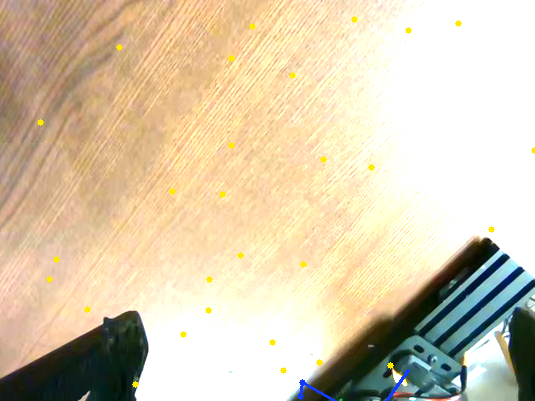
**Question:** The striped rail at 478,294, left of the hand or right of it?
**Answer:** right

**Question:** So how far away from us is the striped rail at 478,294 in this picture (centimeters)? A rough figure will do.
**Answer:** 30 cm

